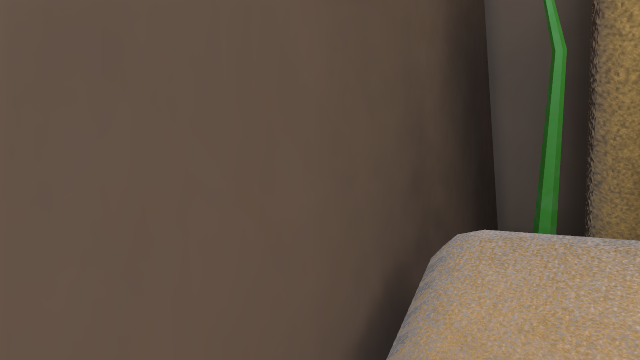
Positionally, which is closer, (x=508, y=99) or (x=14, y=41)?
(x=14, y=41)

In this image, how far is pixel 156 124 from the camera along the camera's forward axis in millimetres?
308

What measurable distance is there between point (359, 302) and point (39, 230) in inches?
16.95

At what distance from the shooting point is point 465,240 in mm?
633

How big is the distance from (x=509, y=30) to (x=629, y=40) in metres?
0.539

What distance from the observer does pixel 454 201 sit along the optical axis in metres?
1.046

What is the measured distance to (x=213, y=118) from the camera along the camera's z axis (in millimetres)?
355

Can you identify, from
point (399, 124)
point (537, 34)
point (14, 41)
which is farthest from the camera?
point (537, 34)

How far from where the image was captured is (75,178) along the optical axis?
25.9 cm

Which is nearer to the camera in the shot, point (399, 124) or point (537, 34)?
point (399, 124)

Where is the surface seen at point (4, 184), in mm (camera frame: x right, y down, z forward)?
(-155, 2, 227)

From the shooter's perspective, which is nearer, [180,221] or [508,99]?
[180,221]

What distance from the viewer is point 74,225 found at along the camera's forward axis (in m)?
0.259

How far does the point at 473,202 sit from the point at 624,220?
0.359m

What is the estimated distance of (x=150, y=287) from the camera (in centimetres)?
30.6

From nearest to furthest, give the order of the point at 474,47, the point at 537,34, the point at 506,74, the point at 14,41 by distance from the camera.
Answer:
the point at 14,41, the point at 474,47, the point at 537,34, the point at 506,74

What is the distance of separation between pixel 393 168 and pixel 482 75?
75.0 centimetres

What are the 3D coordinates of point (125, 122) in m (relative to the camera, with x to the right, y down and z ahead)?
(-0.120, -0.036, 0.287)

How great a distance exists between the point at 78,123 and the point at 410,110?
1.916 ft

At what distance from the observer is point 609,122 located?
2.907 feet

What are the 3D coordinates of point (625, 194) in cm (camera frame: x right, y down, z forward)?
(60.6, 2.9, 92.0)

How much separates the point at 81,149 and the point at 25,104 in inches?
1.46

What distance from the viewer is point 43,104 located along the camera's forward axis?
243mm
